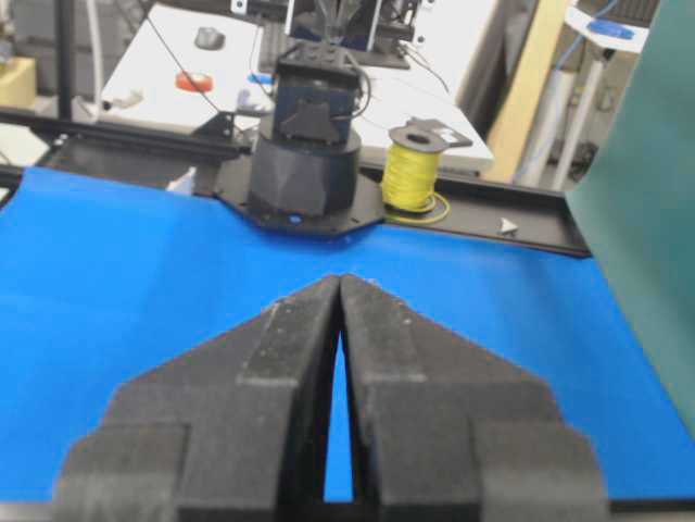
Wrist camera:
**Need depth of the spot at pixel column 671, row 468 from the camera. A rough figure will do.**
560 millimeters

**Need depth of the spot at pixel column 411, row 202 from the camera. A rough figure will do.**
866 millimeters

**Need depth of the spot at pixel column 359, row 219 from the camera. A rough figure will do.**
801 millimeters

**Need depth of the spot at pixel column 156, row 122 from the camera. A rough figure will do.**
1015 millimeters

**Need depth of the spot at pixel column 216, row 233 from the camera. A rough figure will do.**
750 millimeters

